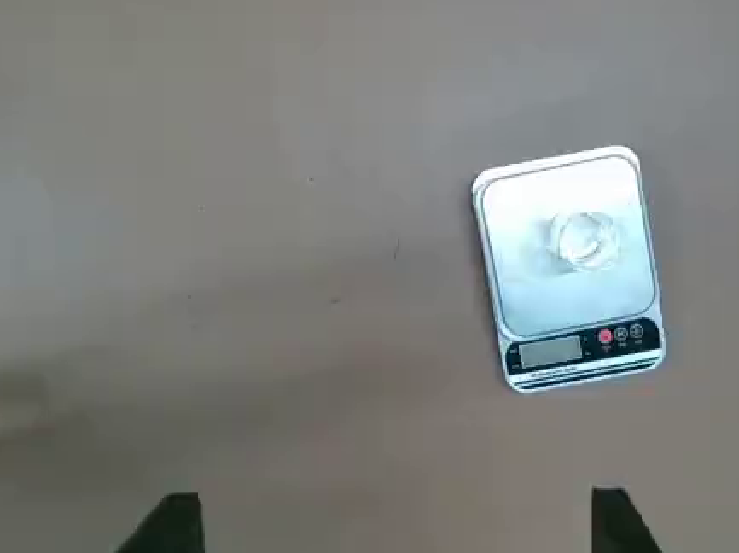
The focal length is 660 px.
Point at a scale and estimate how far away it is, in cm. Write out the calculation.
Location: (564, 224)
Opposite edges: (552, 157), (590, 379)
Span in the image = √((590 - 552)² + (379 - 157)²) = 225 px
True span ≈ 20.1 cm
Distance = focal length × true span / span in the image = 660 × 20.1 / 225 = 59.0 cm
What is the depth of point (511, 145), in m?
0.588
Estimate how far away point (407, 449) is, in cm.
62.0
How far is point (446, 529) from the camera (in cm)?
62.9
